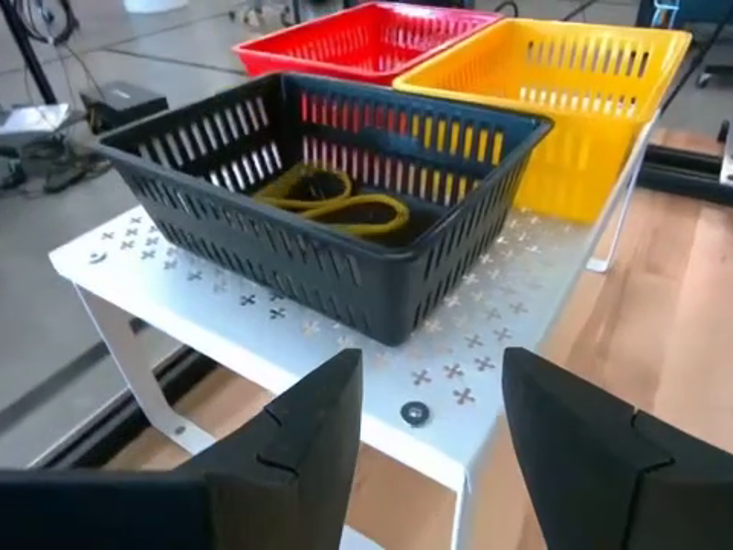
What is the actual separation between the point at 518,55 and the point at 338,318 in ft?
0.797

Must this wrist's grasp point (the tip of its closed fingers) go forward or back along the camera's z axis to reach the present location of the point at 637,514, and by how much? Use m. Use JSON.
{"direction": "back", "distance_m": 0.051}

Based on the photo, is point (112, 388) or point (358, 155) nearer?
point (358, 155)

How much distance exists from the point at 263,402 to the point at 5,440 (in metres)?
1.397

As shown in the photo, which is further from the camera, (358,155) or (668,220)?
(668,220)

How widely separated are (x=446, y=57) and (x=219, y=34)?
4735 mm

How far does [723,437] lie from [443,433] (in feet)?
0.778

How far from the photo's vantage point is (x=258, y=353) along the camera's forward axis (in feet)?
0.580

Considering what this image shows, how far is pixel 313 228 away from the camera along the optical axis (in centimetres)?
14.2

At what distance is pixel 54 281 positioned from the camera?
1.882m

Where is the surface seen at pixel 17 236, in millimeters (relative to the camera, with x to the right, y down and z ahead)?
(-1479, -165, 2156)

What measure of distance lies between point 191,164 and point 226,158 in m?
0.020

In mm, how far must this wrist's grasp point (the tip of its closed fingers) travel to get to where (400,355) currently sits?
62

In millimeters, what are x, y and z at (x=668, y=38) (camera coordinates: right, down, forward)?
(170, -133, 269)

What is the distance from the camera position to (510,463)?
0.916ft

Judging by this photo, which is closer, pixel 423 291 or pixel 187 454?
pixel 423 291

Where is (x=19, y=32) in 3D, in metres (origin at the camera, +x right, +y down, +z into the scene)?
(-1.806, -1.260, 2.652)

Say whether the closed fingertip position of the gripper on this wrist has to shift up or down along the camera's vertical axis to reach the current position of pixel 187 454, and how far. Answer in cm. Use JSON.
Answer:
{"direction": "down", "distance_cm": 8.8}

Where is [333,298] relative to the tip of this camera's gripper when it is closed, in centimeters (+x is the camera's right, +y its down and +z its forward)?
(-2.6, -1.2, 5.7)

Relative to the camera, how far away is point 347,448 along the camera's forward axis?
86 mm

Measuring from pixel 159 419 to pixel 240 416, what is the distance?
5.0 centimetres

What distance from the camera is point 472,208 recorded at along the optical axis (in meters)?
0.153

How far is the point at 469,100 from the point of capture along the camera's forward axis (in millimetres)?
208

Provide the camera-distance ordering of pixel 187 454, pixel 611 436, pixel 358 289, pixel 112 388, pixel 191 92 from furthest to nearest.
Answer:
pixel 191 92
pixel 112 388
pixel 187 454
pixel 358 289
pixel 611 436

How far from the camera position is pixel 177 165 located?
0.230m

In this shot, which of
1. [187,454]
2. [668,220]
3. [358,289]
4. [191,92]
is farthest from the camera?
[191,92]

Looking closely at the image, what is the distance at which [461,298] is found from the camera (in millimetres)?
191
